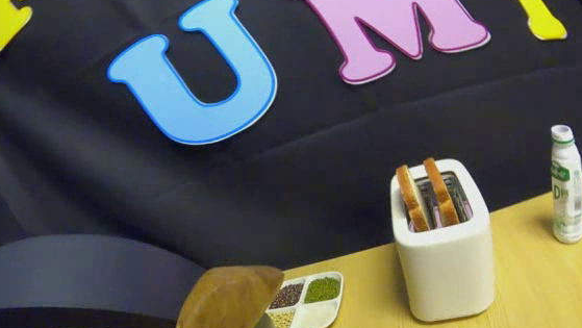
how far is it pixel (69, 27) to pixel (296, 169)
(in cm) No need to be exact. 60
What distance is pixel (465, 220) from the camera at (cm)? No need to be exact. 39
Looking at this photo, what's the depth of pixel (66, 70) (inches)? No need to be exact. 23
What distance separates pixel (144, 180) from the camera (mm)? 659
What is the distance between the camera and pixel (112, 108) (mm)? 632
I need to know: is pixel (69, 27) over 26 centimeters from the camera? yes
